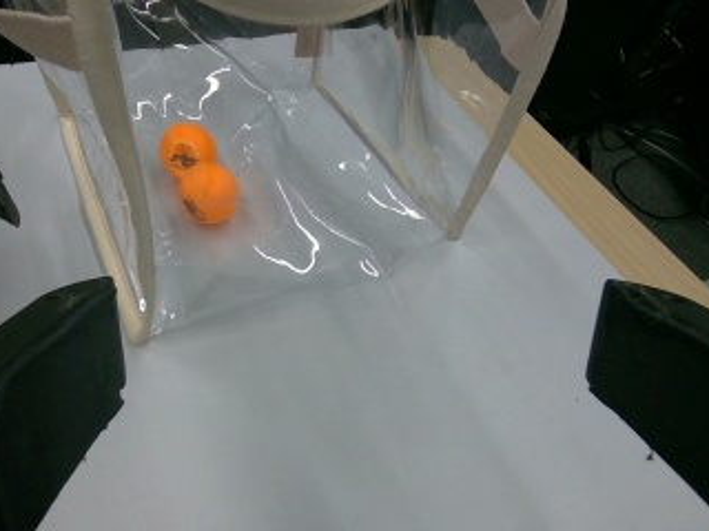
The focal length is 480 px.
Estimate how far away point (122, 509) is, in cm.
22.7
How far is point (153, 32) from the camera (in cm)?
39.5
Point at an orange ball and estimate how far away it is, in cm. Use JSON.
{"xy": [209, 191], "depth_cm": 31.7}
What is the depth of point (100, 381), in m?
0.076
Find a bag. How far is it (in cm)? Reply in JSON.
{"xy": [355, 98], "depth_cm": 42.9}
